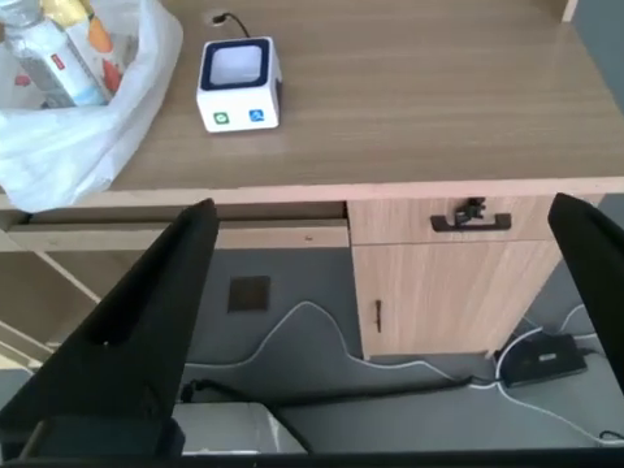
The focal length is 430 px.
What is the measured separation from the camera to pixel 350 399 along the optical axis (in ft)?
3.354

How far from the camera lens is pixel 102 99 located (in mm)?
540

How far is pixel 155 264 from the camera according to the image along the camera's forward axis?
98mm

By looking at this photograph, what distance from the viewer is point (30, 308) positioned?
3.316 ft

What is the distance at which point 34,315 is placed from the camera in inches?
39.49

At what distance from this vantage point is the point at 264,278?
1132 mm

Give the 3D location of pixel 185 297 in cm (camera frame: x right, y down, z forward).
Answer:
(-2.9, 1.5, 10.2)

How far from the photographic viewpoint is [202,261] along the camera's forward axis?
0.373ft

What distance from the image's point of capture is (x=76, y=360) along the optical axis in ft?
0.250

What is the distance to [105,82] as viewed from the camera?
551 mm

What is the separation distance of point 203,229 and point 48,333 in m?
1.046

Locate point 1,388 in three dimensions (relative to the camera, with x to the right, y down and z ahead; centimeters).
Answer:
(-69.5, 34.8, 101.1)

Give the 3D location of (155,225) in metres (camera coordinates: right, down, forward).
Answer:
(-0.209, -0.012, 0.589)
